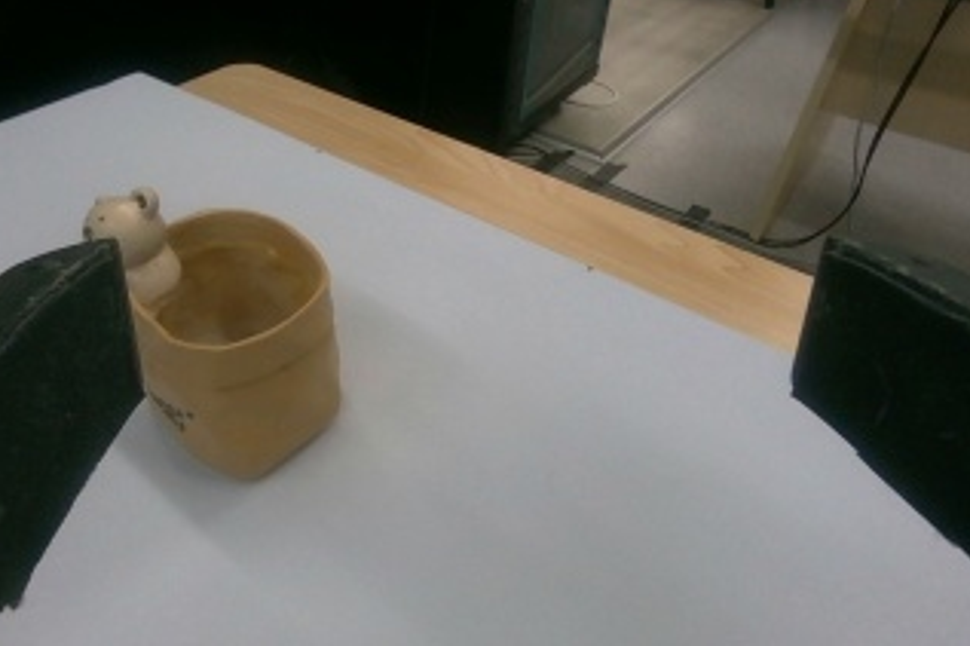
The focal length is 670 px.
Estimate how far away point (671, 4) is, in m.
2.915
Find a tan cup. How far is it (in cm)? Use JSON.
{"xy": [231, 246], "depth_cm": 26.7}
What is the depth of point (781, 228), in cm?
160.4
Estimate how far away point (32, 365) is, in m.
0.065
